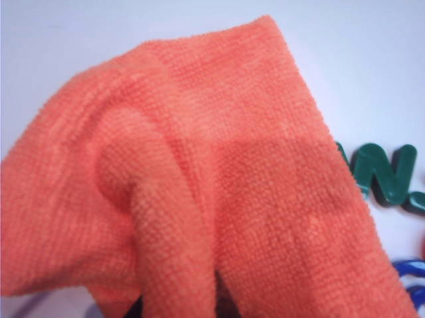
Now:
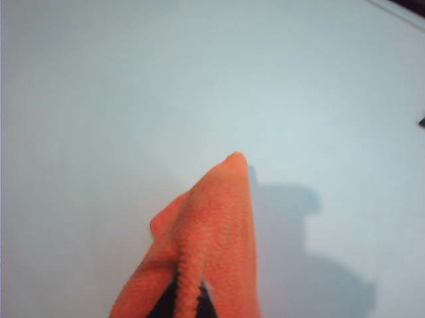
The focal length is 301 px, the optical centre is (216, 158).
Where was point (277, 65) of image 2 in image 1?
out of view
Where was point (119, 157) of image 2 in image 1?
out of view
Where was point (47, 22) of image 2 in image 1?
out of view
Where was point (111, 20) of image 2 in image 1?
out of view
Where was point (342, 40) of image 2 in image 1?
out of view
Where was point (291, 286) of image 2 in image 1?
out of view
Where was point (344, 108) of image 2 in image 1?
out of view
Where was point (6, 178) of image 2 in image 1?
out of view
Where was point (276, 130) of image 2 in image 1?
out of view
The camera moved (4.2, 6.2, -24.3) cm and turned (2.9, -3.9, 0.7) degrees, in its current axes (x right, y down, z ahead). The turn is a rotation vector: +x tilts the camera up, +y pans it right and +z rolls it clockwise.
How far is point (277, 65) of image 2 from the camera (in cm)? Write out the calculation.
Match in image 1: out of view, so can't triangulate
Depth by eye ≈ 36.3 cm
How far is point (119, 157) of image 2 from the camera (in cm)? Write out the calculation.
Match in image 1: out of view, so can't triangulate
Depth by eye ≈ 34.9 cm
